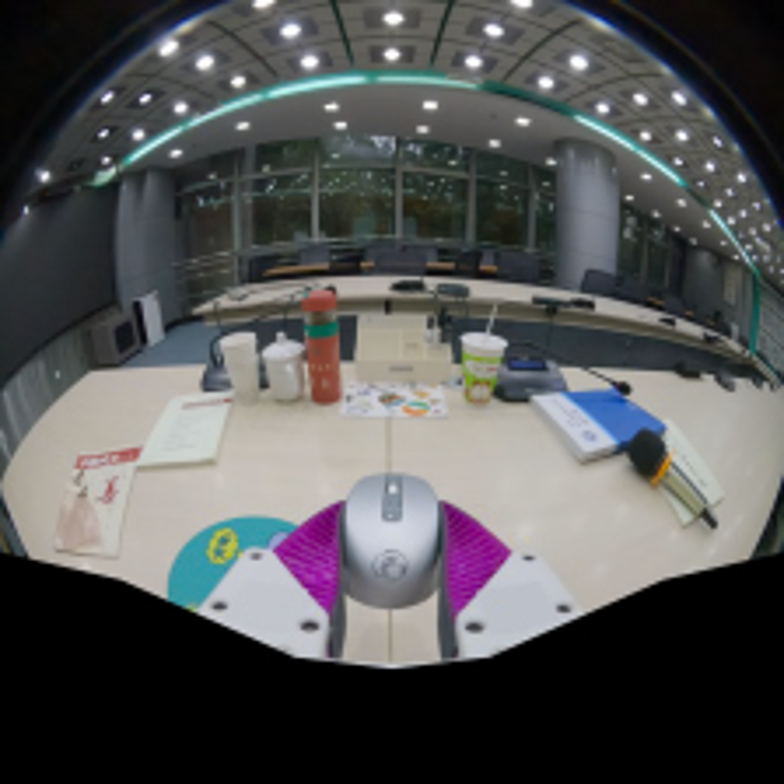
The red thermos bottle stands 21.2 cm high.
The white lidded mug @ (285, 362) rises 12.6 cm from the table.
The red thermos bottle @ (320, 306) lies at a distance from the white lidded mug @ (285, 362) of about 13.0 cm.
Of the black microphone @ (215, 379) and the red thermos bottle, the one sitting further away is the black microphone.
